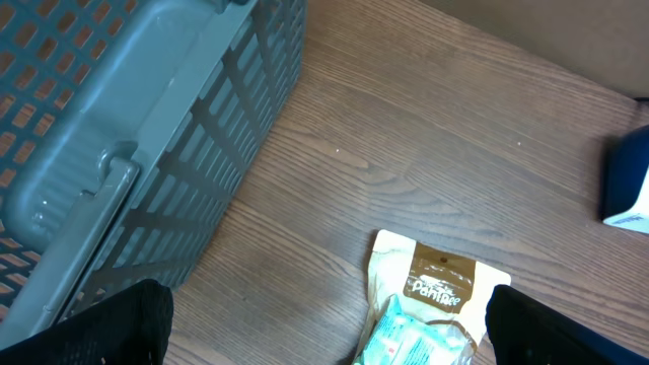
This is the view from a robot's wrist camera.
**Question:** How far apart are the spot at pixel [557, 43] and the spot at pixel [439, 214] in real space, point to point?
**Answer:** That's roughly 28.3 cm.

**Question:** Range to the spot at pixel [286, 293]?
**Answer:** Approximately 39.0 cm.

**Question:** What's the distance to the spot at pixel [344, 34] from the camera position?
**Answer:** Somewhere near 46.3 cm.

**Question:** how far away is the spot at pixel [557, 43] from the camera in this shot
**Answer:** Maybe 43.5 cm.

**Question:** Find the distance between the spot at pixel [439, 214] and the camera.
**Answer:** It's about 41.1 cm away.

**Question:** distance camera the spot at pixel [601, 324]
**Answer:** The depth is 38.5 cm.

